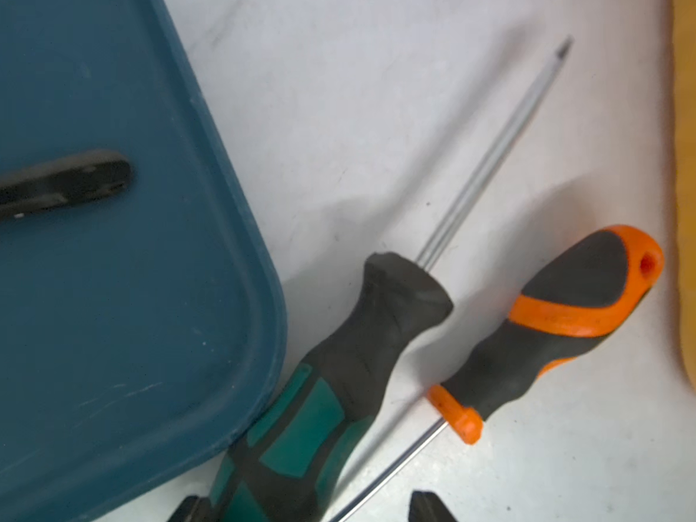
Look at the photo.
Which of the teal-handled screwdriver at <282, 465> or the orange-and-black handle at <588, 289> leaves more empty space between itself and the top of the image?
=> the teal-handled screwdriver
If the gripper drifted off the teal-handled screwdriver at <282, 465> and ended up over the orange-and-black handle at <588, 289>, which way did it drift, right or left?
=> right
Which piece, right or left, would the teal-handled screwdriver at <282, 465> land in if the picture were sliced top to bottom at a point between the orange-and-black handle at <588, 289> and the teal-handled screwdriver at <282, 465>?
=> left
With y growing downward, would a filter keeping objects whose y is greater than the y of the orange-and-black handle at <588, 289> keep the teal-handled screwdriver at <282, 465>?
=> yes
